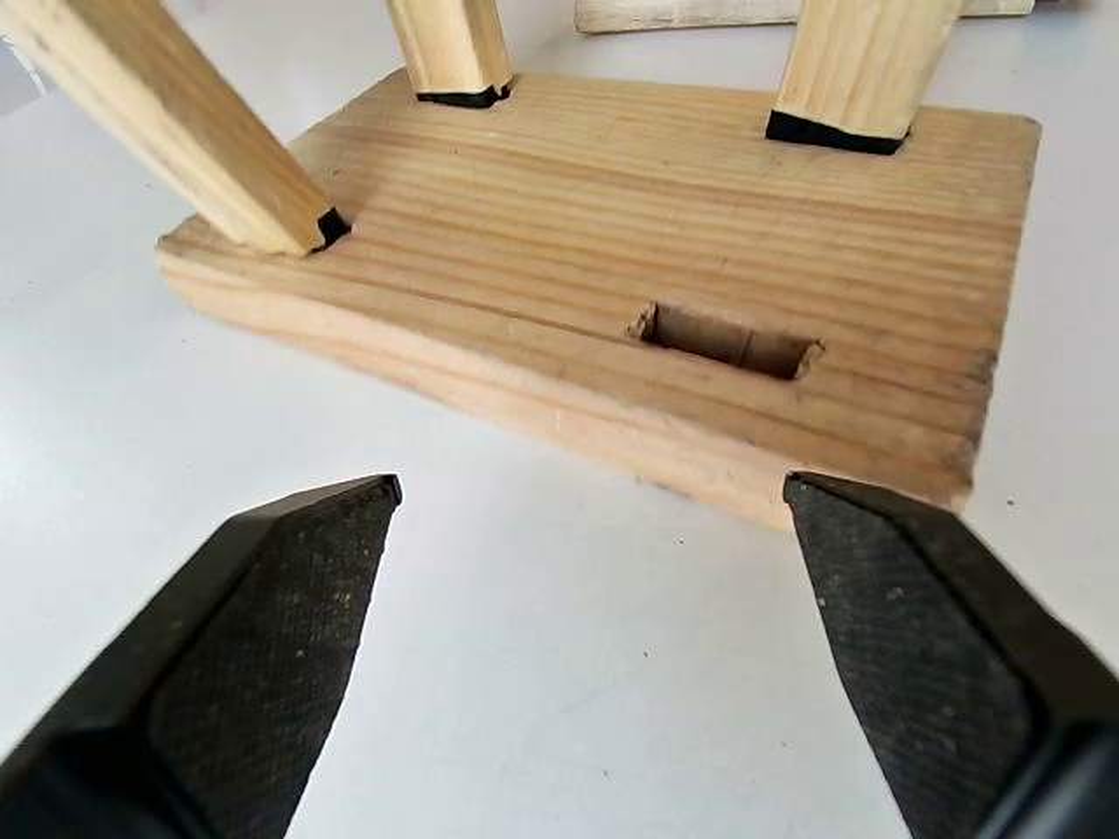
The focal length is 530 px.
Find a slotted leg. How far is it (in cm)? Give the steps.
Pixel: (451, 42)
Edges: (407, 60), (503, 38)
Apparent span = √((503 − 407)² + (60 − 38)²) = 98 px
Real span ≈ 4.4 cm
Distance = focal length × real span / apparent span = 530 × 4.4 / 98 = 23.8 cm
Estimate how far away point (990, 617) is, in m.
0.06
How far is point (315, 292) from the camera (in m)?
0.17
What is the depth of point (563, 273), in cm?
16.0
